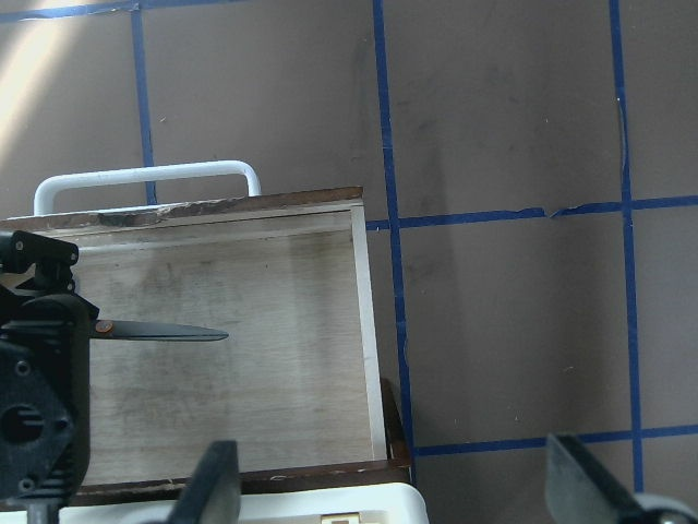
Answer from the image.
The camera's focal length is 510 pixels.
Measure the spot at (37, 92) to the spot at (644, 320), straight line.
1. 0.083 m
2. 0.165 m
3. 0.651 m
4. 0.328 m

3

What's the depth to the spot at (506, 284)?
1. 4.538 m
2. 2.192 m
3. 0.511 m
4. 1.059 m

3

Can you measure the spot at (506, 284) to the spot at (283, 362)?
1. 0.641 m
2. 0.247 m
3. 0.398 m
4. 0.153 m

2

